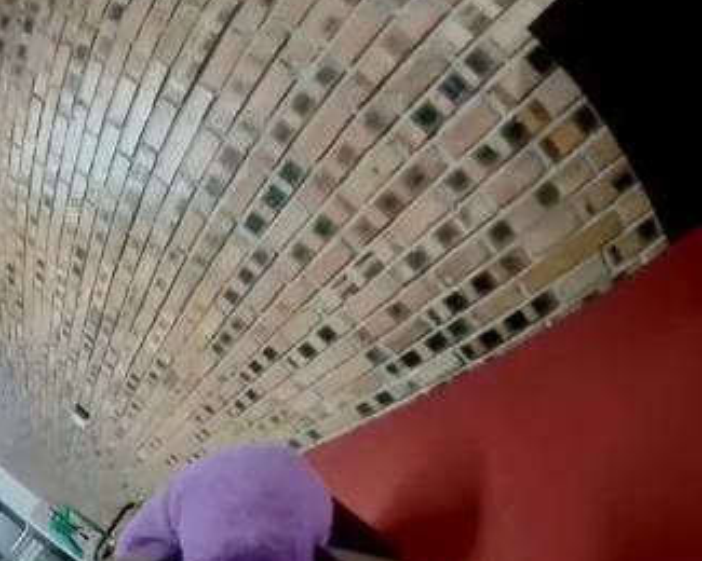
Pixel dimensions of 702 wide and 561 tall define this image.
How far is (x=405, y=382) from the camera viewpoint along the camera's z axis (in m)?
0.827

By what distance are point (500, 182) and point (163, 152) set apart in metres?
0.698

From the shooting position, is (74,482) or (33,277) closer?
(33,277)

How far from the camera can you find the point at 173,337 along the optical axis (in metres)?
0.903

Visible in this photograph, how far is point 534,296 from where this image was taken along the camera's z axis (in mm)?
690

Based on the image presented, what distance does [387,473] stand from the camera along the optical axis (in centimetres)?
43.4

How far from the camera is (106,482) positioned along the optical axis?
165.1cm

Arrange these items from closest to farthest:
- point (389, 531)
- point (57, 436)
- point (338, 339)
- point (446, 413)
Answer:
point (389, 531), point (446, 413), point (338, 339), point (57, 436)

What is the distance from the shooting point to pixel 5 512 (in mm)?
2224

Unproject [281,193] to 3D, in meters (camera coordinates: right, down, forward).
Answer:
(-0.137, -0.187, 0.693)

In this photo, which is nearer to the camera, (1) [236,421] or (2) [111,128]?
(2) [111,128]

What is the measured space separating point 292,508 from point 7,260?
5.224 feet

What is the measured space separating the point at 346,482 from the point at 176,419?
0.957m

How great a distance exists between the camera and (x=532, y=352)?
1.454 ft

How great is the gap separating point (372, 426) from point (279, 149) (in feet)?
1.863

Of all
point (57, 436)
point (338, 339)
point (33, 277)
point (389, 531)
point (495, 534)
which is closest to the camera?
point (495, 534)

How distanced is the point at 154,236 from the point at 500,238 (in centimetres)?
80.0

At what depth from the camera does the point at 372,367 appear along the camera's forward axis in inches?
32.58

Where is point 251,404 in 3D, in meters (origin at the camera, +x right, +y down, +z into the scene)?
(-0.313, 0.397, 0.965)

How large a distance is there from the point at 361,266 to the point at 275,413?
566 mm

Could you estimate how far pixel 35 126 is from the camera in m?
0.669

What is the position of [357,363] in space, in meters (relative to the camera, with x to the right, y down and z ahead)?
(0.022, 0.209, 0.828)
